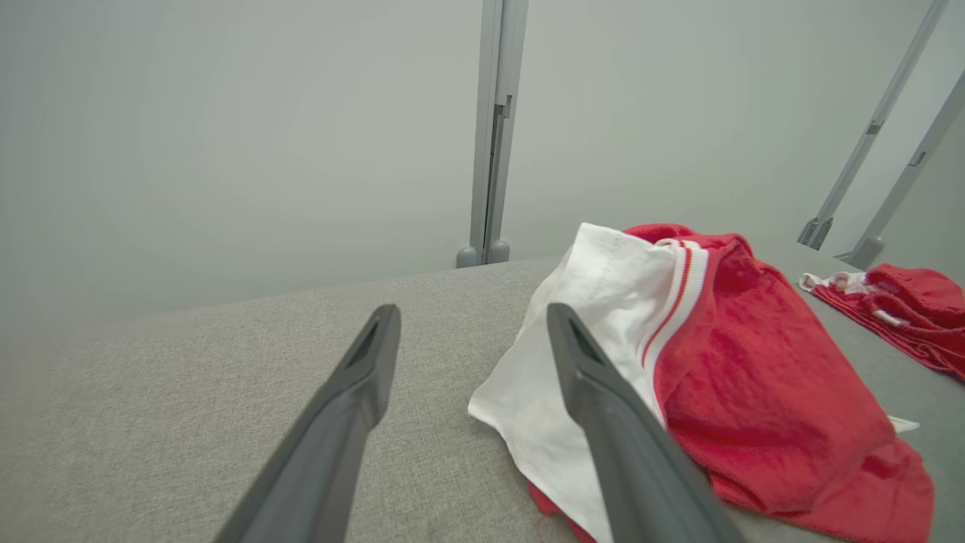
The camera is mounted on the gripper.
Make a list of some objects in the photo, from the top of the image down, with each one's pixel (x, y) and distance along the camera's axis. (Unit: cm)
red and white garment: [713, 339], 20.5 cm
red cloth: [752, 386], 18.9 cm
red cloth: [542, 502], 18.8 cm

